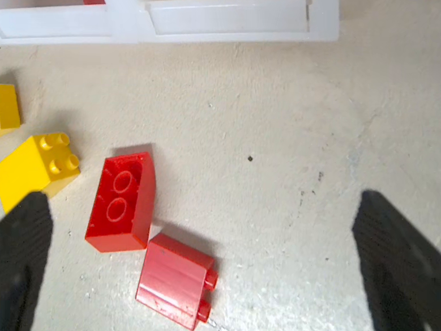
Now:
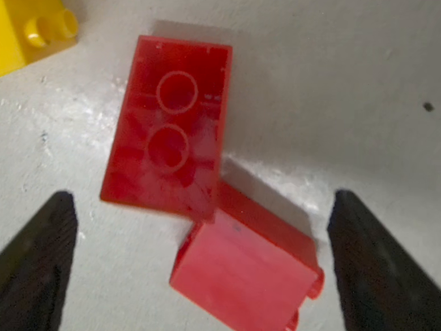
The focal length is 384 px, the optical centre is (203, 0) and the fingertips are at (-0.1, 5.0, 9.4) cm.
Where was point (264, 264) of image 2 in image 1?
[179, 273]
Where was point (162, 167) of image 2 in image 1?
[114, 219]
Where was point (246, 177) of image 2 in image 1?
[173, 227]
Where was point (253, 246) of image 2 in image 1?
[172, 262]
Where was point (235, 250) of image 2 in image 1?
[163, 267]
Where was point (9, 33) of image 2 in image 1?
[43, 170]
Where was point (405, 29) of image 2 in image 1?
[228, 120]
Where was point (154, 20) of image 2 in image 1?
[113, 149]
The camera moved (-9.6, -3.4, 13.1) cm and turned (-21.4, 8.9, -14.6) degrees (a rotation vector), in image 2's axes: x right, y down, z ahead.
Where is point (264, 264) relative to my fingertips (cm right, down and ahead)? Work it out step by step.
Same point in image 1: (179, 273)
Lens distortion: small
With the camera's turn undone = (179, 273) rotated by (21.4, -8.9, 14.6) degrees = (84, 83)
Disparity in y = 83 - 264 = -181 px
Pixels from centre = 83 - 0 = 83 px
Depth = (focal length · move down - pixels from centre · move ahead) / disparity = (384 · (-3.4) - 83 · 13.1) / (-181) = (-1305.6 - 1087.3) / (-181) = -2392.9 / (-181) = 13.2 cm
Right of the camera ≈ 2.1 cm
Down from the camera ≈ 8.5 cm
From the fingertips = (right, down, depth) - fingertips = (2.1, 8.5, 13.2) - (-0.1, 5.0, 9.4) = (2.2, 3.5, 3.8) cm
Between the fingers? no
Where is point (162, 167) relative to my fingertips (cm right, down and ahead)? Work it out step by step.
Same point in image 1: (114, 219)
Lens distortion: small, but non-square pixels can throw off triangulation
Depth ≈ 11.2 cm
Right of the camera ≈ -1.2 cm
Down from the camera ≈ 4.6 cm
From the fingertips = (right, down, depth) - fingertips = (-1.2, 4.6, 11.2) - (-0.1, 5.0, 9.4) = (-1.1, -0.4, 1.8) cm
Between the fingers? no
